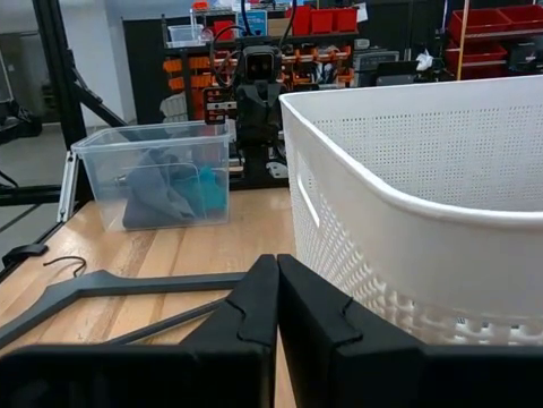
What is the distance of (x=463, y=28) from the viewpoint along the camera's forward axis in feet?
14.698

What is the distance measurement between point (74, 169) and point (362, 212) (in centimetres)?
72.1

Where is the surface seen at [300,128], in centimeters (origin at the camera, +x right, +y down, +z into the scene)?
(1.5, -4.2, 20.5)

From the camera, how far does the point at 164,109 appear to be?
9.114 feet

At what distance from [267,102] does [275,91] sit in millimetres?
28

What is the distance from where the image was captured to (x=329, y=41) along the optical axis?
225.2cm

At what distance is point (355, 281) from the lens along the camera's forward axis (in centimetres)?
12.8

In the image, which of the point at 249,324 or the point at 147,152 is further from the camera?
the point at 147,152

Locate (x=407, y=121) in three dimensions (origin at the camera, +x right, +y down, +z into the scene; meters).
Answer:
(0.121, -0.074, 0.340)

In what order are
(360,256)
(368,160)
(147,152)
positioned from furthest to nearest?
(147,152)
(368,160)
(360,256)

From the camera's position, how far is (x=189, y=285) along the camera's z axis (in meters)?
0.429

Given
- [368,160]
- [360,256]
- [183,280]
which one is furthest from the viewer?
[183,280]

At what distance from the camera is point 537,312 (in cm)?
8.0

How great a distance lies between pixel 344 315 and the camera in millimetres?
68

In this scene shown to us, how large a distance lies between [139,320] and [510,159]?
1.310ft

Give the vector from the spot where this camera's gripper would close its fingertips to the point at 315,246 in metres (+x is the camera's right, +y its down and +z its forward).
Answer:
(0.025, 0.006, 0.107)

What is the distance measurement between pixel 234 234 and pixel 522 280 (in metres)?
0.511

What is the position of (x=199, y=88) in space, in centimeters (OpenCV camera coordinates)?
(-53.1, -84.0, 263.7)

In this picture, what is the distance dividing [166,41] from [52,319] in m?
2.777

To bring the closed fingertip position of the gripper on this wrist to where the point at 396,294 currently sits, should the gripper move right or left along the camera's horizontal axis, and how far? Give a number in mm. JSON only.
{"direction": "right", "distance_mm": 31}

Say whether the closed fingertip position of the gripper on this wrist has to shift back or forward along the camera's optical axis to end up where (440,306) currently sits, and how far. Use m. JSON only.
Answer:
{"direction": "back", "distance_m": 0.025}

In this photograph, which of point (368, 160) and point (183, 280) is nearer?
point (368, 160)

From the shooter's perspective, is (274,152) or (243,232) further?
(274,152)

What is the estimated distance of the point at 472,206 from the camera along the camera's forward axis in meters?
0.368

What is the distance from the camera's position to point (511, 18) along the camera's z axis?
4.674m

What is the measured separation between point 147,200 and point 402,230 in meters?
0.544

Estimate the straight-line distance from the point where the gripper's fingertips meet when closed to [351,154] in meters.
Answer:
0.253
